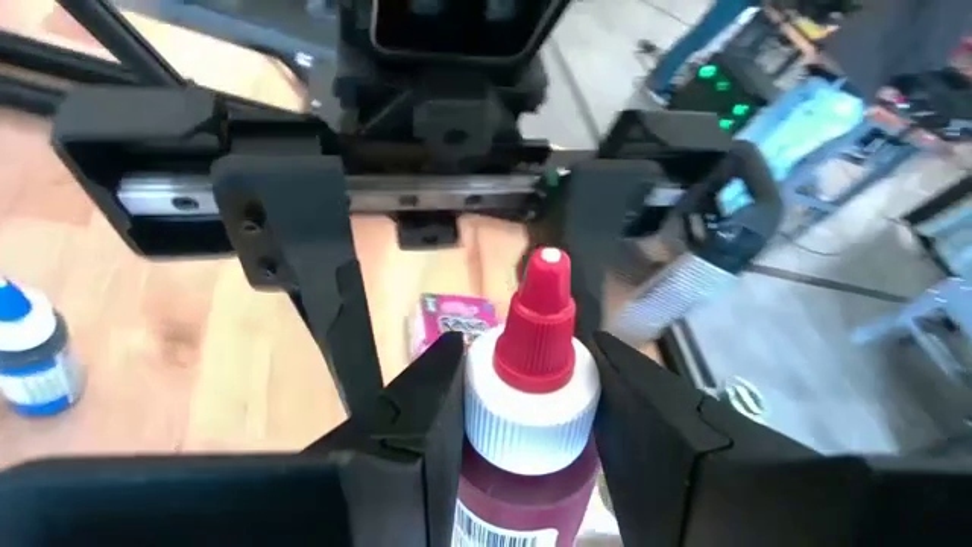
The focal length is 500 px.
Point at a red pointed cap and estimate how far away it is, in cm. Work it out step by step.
Position in the image: (535, 344)
Edges: (532, 391), (537, 251)
Apparent size = √((537 - 532)² + (391 - 251)²) = 140 px
True size ≈ 2.5 cm
Distance from the camera = focal length · true size / apparent size = 500 · 2.5 / 140 = 8.9 cm
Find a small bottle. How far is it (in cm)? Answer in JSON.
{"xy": [38, 366], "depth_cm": 25.7}
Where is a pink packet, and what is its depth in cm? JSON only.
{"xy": [463, 313], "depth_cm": 44.0}
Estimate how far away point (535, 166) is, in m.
0.161
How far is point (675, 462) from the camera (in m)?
0.065
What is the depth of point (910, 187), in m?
4.340
